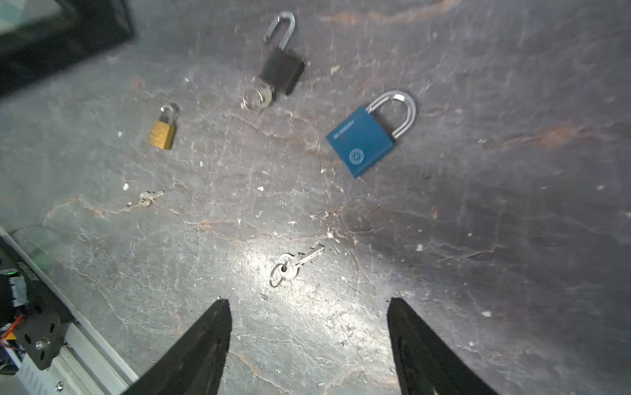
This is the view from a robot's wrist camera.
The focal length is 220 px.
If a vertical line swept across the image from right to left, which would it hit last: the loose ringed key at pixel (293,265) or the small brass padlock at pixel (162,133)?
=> The small brass padlock.
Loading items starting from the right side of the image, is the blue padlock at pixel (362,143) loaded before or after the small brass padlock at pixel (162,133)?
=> Before.
